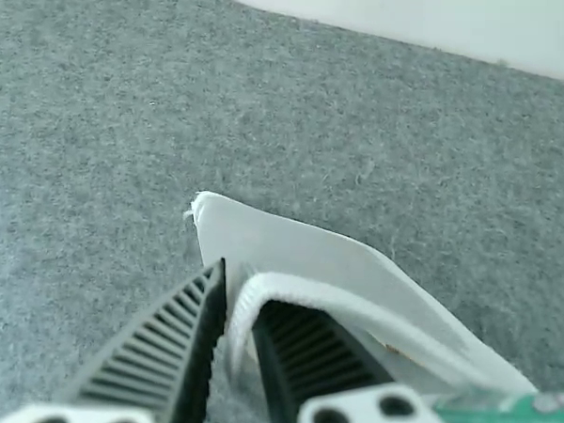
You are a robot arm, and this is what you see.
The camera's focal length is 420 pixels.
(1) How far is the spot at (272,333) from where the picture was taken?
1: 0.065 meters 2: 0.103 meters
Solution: 2
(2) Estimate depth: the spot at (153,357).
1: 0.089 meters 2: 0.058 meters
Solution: 1
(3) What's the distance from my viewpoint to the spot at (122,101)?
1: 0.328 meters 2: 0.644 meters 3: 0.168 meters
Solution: 1
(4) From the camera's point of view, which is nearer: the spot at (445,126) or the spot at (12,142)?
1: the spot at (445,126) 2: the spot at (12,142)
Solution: 2
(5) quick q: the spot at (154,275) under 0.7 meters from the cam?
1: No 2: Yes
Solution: 2
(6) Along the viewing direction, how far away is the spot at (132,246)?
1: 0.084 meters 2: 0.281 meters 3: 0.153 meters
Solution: 2
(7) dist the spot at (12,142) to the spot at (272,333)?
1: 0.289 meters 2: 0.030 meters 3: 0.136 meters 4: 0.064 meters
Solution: 1
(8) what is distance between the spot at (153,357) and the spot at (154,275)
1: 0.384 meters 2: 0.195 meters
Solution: 2
